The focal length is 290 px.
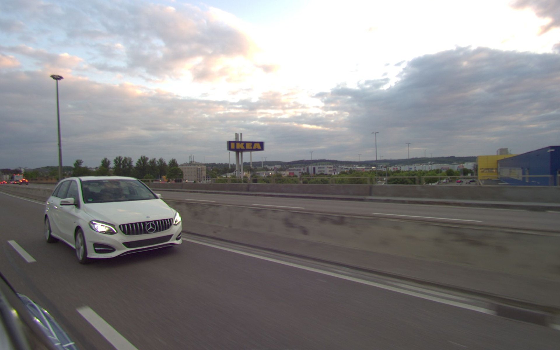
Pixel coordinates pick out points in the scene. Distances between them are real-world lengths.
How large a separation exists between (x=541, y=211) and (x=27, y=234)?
1571cm

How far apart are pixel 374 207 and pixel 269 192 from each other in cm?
922

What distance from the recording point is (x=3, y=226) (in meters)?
9.56

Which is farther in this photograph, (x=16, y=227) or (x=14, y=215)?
(x=14, y=215)

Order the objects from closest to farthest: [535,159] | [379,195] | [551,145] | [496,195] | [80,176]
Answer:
[80,176]
[496,195]
[379,195]
[551,145]
[535,159]

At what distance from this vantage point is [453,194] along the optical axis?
40.9ft

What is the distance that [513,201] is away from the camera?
36.2 ft

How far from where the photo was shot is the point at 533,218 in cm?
799

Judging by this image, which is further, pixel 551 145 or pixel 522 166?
pixel 522 166

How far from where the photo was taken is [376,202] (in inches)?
547

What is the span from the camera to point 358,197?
14.8m

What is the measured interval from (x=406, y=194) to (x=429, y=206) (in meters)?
2.06

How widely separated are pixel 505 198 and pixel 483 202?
934mm

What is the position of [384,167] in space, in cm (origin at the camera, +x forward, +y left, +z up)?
(4020, -1509, 83)

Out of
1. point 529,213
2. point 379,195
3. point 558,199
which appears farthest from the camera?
point 379,195

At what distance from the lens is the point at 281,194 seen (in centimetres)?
1880

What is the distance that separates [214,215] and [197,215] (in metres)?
0.88

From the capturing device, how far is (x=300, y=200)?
51.6ft

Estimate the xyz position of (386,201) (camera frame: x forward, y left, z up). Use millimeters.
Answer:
(13678, -5218, -1272)

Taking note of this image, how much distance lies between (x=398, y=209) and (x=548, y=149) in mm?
41395

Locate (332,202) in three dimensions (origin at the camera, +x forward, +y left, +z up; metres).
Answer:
(14.26, -2.79, -1.37)

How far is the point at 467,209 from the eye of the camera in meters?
10.6

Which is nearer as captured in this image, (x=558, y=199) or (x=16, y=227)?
(x=16, y=227)
